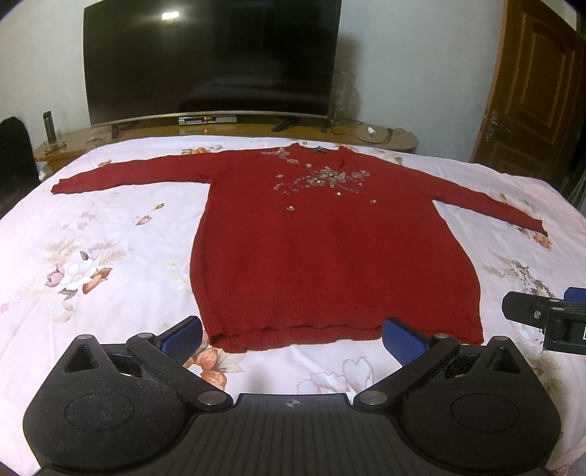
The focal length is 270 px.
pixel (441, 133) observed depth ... 133.3 cm
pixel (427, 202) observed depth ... 51.4 cm
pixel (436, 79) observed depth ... 112.3 cm
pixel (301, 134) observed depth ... 104.7 cm
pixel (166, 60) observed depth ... 85.3 cm
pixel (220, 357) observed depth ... 24.0 cm
